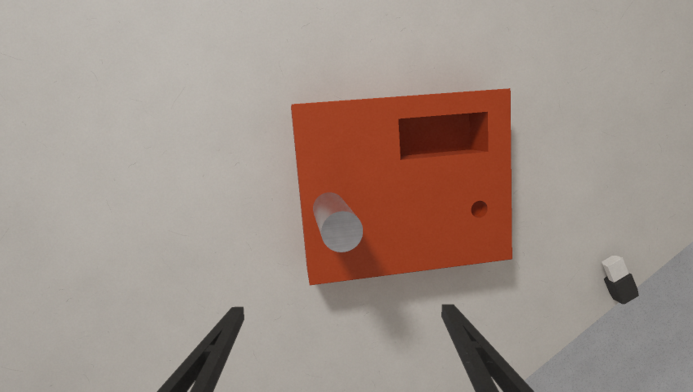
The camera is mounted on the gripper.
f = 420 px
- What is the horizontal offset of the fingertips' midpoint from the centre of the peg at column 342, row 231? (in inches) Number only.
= 0.5
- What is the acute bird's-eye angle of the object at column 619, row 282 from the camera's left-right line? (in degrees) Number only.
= 62
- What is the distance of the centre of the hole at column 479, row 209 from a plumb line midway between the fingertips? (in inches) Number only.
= 4.5
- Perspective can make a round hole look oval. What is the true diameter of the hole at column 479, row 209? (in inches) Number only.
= 0.5
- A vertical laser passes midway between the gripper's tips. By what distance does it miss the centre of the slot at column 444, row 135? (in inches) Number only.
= 4.0
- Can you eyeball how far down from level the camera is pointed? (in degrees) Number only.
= 78
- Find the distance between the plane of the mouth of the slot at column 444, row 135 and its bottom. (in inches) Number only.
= 1.1
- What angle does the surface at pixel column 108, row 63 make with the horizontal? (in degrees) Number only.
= 0
